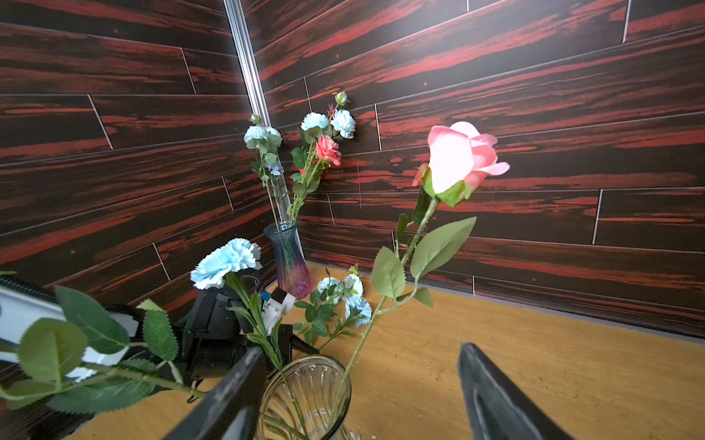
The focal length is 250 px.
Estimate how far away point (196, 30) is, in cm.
71.9
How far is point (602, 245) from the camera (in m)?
0.489
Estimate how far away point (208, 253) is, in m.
0.776
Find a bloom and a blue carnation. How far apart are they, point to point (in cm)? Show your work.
Bloom: at (343, 123), depth ≈ 63.4 cm
Blue carnation: at (314, 120), depth ≈ 63.5 cm
Gap in the image plane ≈ 7.6 cm
Depth gap = 63.5 − 63.4 = 0.1 cm
Total distance = √(gap in the image plane² + depth gap²) = √(7.6² + 0.1²) = 7.6 cm
